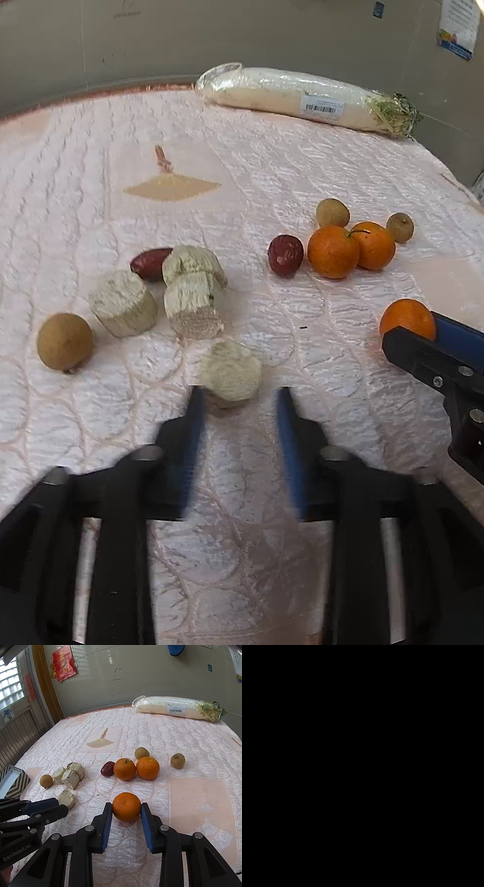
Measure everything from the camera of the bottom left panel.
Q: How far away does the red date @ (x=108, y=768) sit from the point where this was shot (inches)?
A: 7.1 in
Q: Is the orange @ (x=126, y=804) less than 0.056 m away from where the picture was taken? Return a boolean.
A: False
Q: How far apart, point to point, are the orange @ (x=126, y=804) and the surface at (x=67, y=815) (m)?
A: 0.097 m
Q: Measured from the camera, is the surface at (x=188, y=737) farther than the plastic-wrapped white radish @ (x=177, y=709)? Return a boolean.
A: False
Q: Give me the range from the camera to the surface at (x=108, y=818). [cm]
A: 9.4 cm
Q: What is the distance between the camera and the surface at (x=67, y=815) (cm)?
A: 14.4 cm
